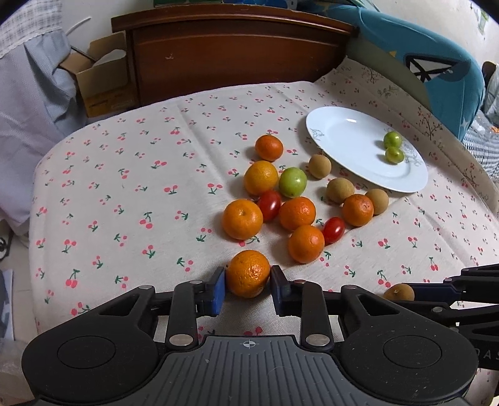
1. Suppose a laser rangefinder on the camera measures both. Which reflection returns sooner, the tan round fruit at (340, 188) or the orange fruit at (248, 271)?
the orange fruit
2. Starting from the middle of the photo, should the arm slide left or right to touch the tan round fruit at (340, 188)?
right
3. Dragging the tan round fruit at (340, 188) to the right in the image: away from the centre or toward the centre?
away from the centre
